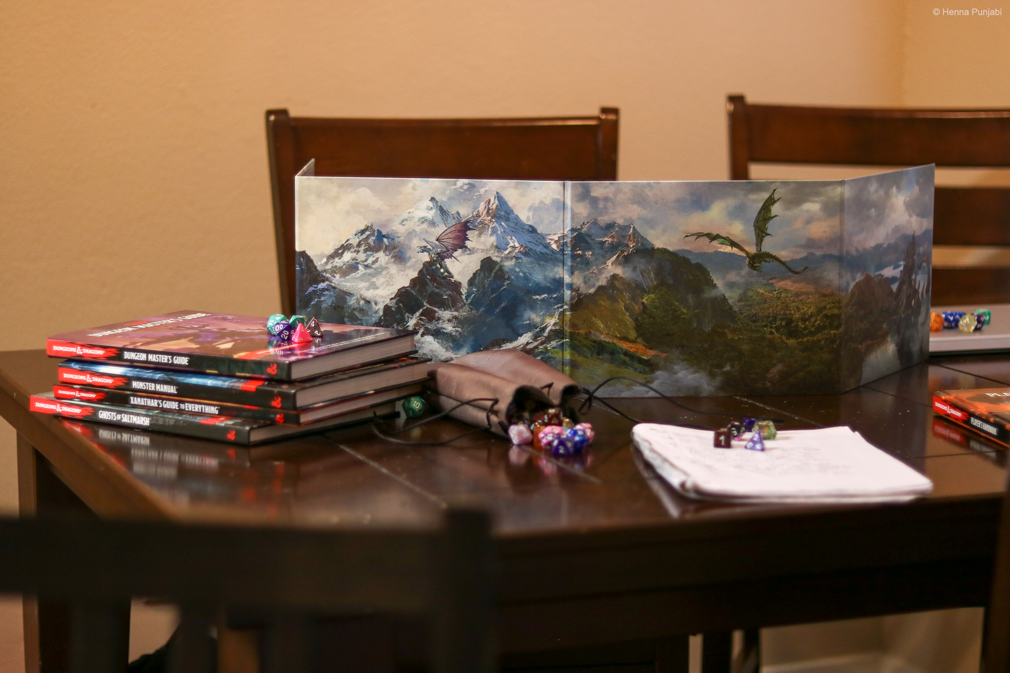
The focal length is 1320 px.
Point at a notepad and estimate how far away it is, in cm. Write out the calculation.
Pixel: (778, 466)
Edges: (643, 456), (930, 482)
Apparent span = √((930 - 643)² + (482 - 456)²) = 288 px
Physical span ≈ 22.2 cm
Depth = focal length × physical span / apparent span = 1320 × 22.2 / 288 = 101.8 cm
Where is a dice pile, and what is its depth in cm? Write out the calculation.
Pixel: (552, 433)
Edges: (508, 428), (595, 435)
Apparent span = √((595 - 508)² + (435 - 428)²) = 87 px
Physical span ≈ 7.3 cm
Depth = focal length × physical span / apparent span = 1320 × 7.3 / 87 = 110.8 cm
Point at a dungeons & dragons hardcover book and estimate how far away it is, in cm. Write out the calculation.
Pixel: (230, 345)
Edges: (45, 342), (412, 351)
Apparent span = √((412 - 45)² + (351 - 342)²) = 367 px
Physical span ≈ 33.1 cm
Depth = focal length × physical span / apparent span = 1320 × 33.1 / 367 = 119.1 cm
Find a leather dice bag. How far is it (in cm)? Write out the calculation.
Pixel: (500, 389)
Edges: (427, 385), (578, 391)
Apparent span = √((578 - 427)² + (391 - 385)²) = 151 px
Physical span ≈ 13.6 cm
Depth = focal length × physical span / apparent span = 1320 × 13.6 / 151 = 118.9 cm
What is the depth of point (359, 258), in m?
1.323
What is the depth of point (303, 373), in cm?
112.8
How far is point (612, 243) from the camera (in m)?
1.293
